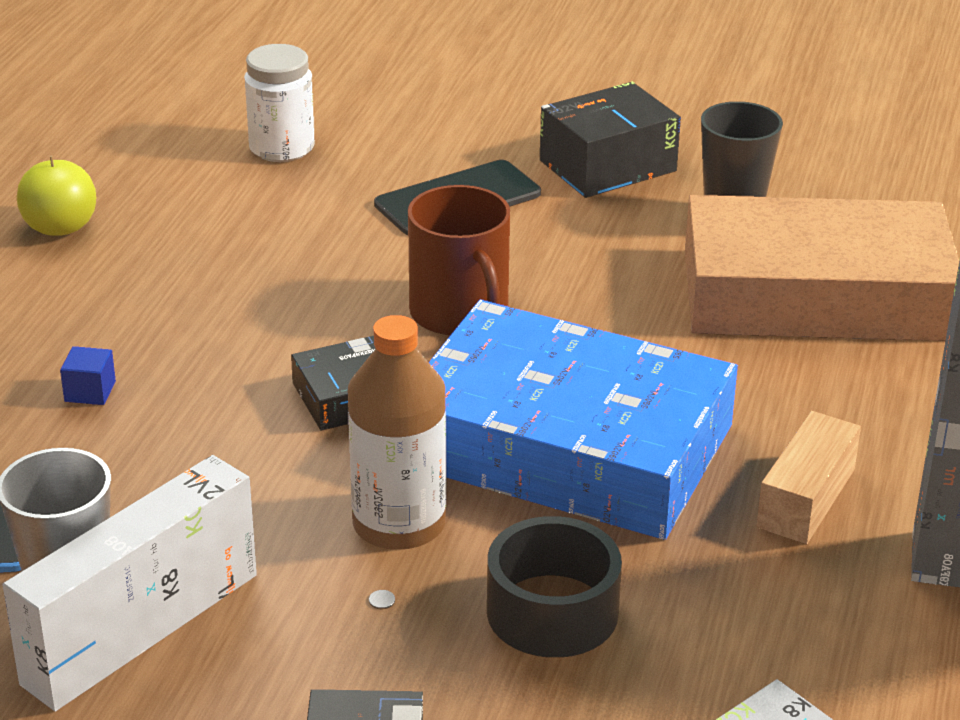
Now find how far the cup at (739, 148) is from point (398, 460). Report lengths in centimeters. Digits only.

51

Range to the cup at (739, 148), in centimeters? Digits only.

175

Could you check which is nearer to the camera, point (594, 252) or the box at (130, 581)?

box at (130, 581)

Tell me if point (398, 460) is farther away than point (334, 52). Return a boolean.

false

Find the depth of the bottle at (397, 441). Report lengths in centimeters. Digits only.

139

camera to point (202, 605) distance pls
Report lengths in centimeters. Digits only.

139

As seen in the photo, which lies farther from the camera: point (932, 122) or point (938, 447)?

point (932, 122)

